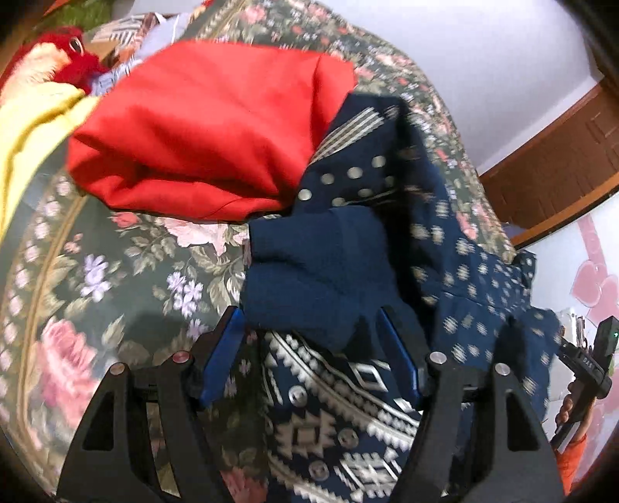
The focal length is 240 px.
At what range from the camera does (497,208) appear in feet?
5.218

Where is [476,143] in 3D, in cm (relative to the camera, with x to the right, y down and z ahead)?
(146.5, -92.7, 155.2)

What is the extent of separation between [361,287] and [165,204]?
0.145 metres

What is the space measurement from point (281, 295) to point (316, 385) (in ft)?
0.204

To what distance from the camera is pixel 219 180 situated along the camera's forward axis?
0.150 metres

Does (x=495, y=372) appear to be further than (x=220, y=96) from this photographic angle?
No

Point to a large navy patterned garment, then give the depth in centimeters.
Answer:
[456,271], 15.3 centimeters

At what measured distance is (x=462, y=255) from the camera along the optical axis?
15.4 centimetres

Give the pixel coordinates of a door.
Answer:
(549,163)

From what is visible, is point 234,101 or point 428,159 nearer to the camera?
point 428,159

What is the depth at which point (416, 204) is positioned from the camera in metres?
0.137

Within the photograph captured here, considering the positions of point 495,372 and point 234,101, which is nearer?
point 495,372

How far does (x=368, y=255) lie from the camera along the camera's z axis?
15.0cm

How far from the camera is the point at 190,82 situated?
0.131 metres

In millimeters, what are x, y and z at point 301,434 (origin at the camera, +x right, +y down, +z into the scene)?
(-5, 113, 113)

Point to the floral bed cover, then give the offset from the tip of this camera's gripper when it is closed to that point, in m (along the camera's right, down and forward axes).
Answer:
[115,271], offset (-0.116, -0.022, -0.024)

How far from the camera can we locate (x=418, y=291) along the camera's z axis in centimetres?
15.2

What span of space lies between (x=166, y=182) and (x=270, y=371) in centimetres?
14.3

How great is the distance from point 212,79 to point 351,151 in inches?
5.59

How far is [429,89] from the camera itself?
1.364 ft

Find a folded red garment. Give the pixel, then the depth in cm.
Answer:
[209,127], 12.4 cm
